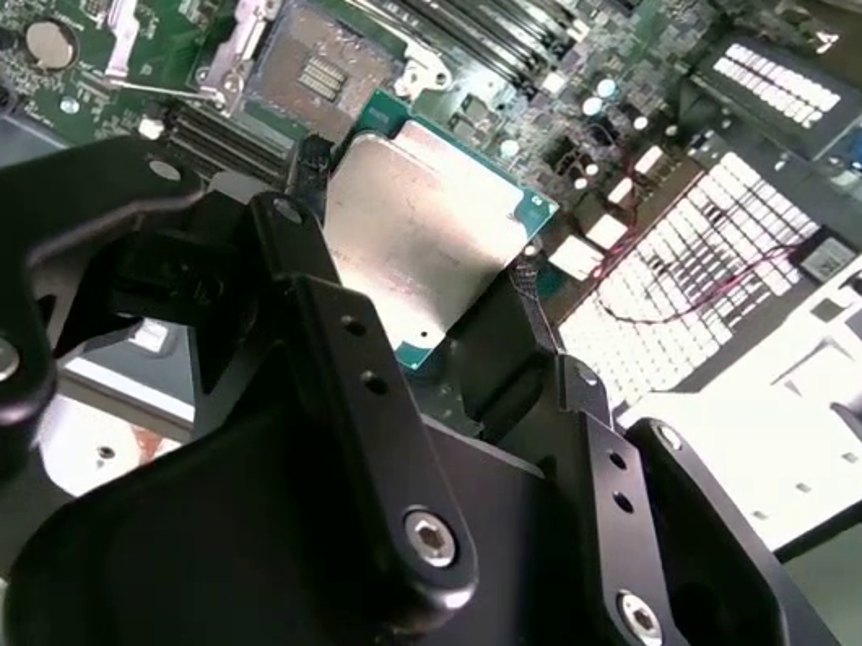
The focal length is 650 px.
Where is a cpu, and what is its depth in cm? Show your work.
Pixel: (420, 228)
Endpoints: (342, 161), (484, 288)
Size in the image = sqrt((484 - 342)^2 + (288 - 161)^2) = 191 px
Physical size: about 4.6 cm
Distance from the camera = focal length * physical size / size in the image = 650 * 4.6 / 191 = 15.7 cm
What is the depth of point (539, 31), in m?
0.283
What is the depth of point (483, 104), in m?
0.305
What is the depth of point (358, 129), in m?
0.145
